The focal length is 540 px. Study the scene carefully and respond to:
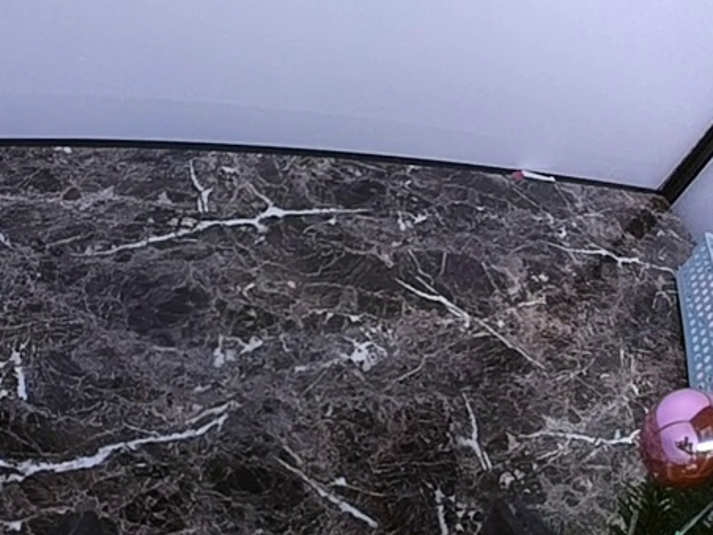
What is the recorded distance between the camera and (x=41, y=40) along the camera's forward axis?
40.2cm

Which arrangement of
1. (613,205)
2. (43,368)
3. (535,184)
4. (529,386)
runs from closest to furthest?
(43,368) < (529,386) < (535,184) < (613,205)

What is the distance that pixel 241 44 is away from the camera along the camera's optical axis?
48.1 cm

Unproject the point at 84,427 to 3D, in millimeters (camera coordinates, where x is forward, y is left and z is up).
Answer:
(317, 178, -108)

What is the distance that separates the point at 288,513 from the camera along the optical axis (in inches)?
13.14

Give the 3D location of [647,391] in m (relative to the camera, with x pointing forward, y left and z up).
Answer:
(0.537, -0.329, -0.137)

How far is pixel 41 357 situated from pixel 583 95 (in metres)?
0.700

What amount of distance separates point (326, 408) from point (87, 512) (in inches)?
7.40

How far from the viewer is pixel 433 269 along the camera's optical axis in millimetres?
531

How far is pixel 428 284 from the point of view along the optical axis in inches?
20.35

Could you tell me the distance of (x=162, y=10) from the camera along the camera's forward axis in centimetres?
42.5

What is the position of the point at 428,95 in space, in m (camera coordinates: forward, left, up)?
(0.601, -0.087, 0.197)

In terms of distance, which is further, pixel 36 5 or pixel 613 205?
pixel 613 205

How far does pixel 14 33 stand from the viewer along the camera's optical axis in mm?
385

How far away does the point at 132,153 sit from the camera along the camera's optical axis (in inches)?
19.25

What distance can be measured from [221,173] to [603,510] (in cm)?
48.2

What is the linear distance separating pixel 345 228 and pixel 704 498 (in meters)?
0.394

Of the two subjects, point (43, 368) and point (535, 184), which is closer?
point (43, 368)

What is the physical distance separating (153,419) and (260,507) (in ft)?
0.309

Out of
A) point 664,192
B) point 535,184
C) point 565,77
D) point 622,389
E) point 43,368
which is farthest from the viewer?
point 664,192

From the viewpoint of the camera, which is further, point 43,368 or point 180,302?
point 180,302

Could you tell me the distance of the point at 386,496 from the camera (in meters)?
0.366

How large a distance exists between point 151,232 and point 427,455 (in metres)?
0.292
